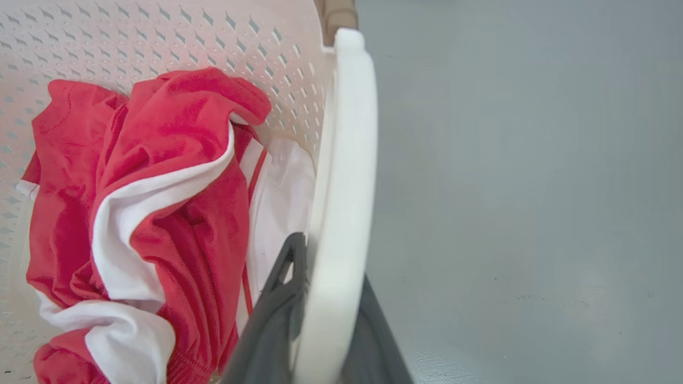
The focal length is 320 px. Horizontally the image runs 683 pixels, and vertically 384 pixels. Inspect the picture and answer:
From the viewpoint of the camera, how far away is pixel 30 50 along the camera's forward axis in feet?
0.571

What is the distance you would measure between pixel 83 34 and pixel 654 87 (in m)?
0.379

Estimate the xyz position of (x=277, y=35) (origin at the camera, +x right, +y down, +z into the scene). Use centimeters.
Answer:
(-3.0, -7.2, 15.2)

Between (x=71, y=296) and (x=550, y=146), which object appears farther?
(x=550, y=146)

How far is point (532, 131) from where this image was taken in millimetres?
247

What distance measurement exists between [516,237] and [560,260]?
3.0 centimetres

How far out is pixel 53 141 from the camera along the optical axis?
0.617 ft

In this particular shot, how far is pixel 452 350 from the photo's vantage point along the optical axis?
0.211m

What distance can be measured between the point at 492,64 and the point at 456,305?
0.183 meters

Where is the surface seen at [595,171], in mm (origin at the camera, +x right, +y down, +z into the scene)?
(173, -14, 236)

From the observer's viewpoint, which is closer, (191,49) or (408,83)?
(191,49)

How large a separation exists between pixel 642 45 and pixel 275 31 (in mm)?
279

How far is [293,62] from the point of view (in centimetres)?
15.4

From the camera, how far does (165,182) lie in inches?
4.62

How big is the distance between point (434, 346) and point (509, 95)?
0.189 meters

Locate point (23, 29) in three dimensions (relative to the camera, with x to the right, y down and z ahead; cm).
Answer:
(-17.7, -9.1, 16.5)

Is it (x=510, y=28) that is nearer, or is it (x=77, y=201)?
(x=77, y=201)

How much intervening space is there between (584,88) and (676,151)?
0.073 metres

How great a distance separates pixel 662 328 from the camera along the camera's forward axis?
0.673 ft

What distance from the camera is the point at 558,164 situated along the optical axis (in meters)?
0.239

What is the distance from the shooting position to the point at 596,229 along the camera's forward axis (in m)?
0.225
